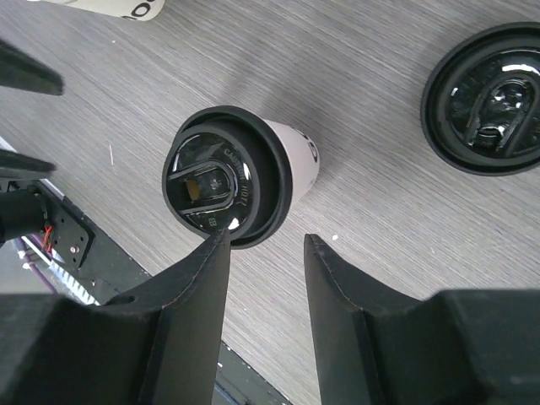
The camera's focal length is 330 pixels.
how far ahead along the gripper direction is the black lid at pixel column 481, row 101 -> roughly 0.08 m
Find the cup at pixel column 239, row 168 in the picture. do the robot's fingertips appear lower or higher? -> lower
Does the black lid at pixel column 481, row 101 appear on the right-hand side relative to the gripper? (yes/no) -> yes
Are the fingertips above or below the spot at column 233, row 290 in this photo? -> above
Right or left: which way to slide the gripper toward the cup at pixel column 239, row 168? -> left
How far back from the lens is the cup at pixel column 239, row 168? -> roughly 0.18 m
